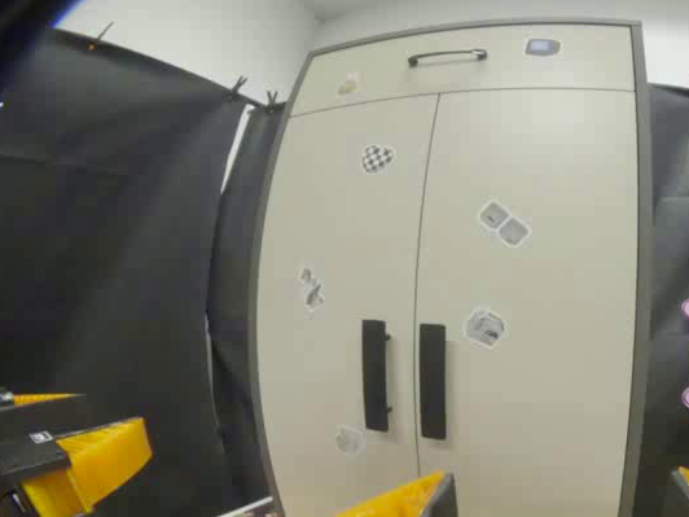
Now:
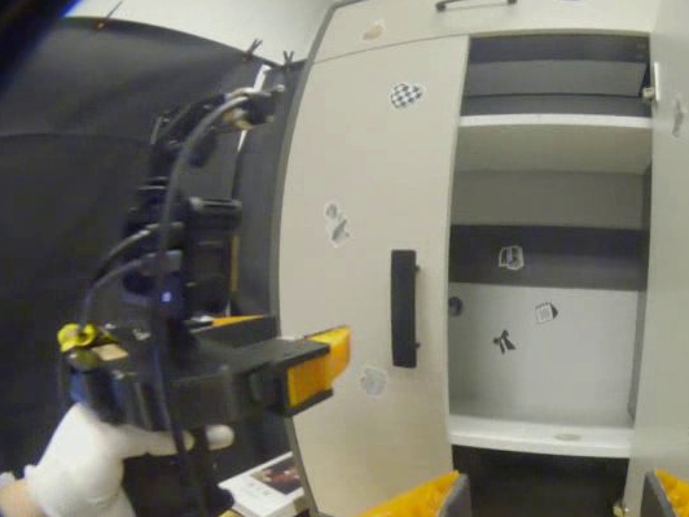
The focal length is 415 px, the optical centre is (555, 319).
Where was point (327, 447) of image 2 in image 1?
[305, 501]
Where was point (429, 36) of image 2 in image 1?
[400, 95]
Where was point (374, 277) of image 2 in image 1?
[346, 345]
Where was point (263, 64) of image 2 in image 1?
[247, 103]
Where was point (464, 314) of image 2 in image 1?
[439, 375]
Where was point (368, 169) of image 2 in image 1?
[340, 234]
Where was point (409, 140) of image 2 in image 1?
[379, 206]
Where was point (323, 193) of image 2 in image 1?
[297, 256]
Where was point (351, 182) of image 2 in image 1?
[324, 246]
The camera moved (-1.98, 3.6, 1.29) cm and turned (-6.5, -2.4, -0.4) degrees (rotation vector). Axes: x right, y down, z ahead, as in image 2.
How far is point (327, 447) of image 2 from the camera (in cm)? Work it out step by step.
Same point in image 1: (305, 501)
Lens distortion: too large to triangulate
Depth by eye ≈ 52.5 cm
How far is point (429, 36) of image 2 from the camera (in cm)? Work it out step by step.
Same point in image 1: (400, 95)
Lens distortion: too large to triangulate
Depth by eye ≈ 42.7 cm
